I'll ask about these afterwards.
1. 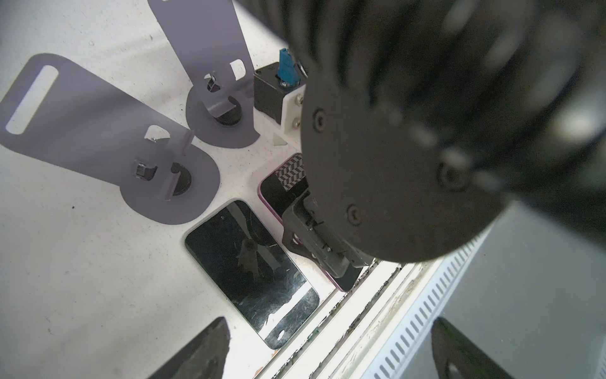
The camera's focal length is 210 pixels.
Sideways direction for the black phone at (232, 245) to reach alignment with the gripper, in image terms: right.
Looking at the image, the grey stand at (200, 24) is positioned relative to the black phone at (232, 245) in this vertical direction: up.
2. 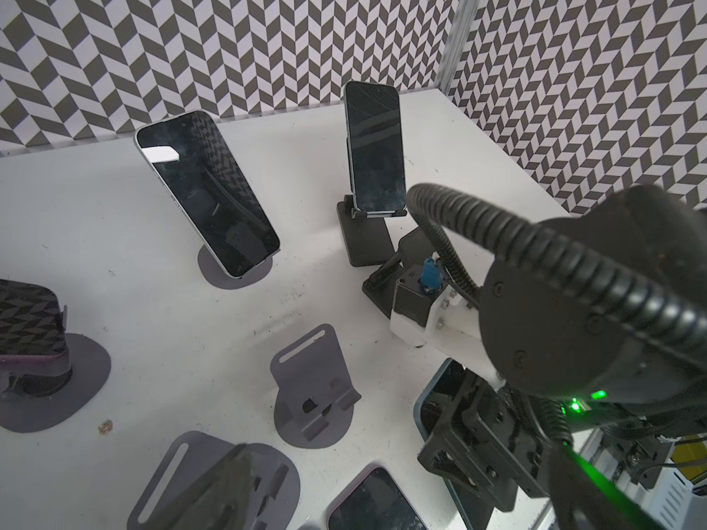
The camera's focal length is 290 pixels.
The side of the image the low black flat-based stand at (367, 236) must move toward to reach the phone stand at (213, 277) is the left.
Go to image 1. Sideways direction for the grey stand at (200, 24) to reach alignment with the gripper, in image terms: right.
